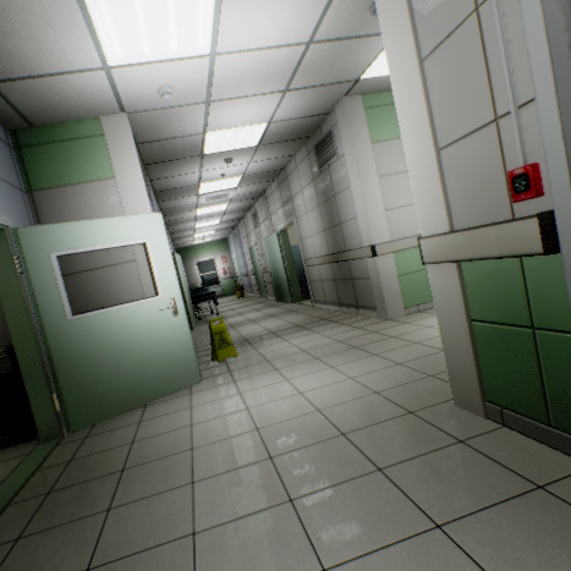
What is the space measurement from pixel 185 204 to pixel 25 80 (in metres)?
7.06

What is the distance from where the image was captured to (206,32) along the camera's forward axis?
346cm

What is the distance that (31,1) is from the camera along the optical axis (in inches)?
104

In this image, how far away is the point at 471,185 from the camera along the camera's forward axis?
6.99 ft

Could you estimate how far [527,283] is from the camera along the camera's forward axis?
193 centimetres

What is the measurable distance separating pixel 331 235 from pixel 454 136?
16.9 ft

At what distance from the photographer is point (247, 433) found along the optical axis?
289cm

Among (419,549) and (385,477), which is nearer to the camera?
(419,549)

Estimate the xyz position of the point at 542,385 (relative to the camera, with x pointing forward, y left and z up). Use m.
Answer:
(1.97, -1.25, -0.50)

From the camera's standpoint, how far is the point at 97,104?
4.19 m

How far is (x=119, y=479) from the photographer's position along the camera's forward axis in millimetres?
2560

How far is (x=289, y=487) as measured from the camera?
2081 mm

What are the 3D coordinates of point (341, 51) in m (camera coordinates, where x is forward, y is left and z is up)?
(4.42, -0.60, 2.55)

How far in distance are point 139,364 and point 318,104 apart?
4342mm

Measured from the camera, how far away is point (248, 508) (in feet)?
6.45

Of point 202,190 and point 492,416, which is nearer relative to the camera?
point 492,416

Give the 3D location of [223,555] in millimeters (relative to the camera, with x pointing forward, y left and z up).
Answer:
(1659, 276, -1182)

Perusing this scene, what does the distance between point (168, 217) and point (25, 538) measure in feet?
34.1

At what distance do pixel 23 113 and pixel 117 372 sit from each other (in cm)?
286

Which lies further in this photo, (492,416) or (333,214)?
(333,214)

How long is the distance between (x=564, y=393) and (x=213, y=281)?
70.7 ft

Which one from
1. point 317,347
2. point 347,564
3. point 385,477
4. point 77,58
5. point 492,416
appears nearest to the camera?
point 347,564

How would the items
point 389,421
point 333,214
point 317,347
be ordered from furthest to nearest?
point 333,214 → point 317,347 → point 389,421
